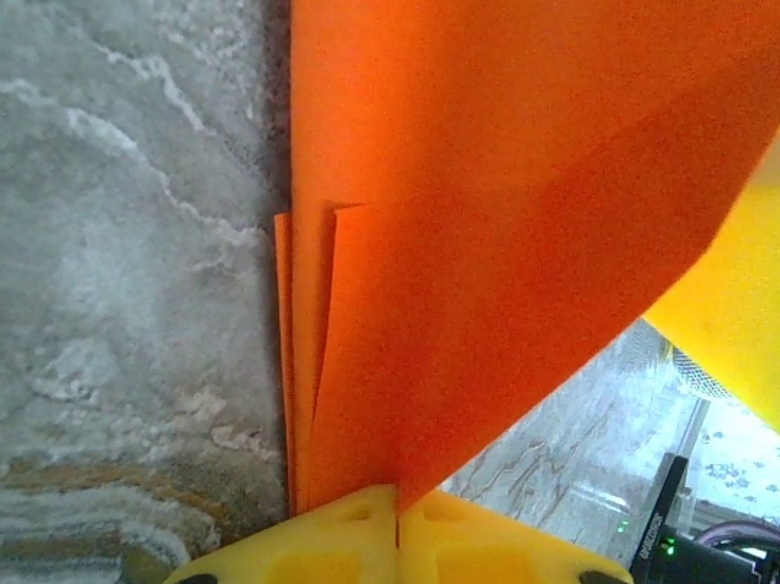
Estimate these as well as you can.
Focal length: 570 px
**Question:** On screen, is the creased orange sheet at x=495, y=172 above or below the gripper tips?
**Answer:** above

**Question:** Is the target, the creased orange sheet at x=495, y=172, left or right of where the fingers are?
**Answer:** right

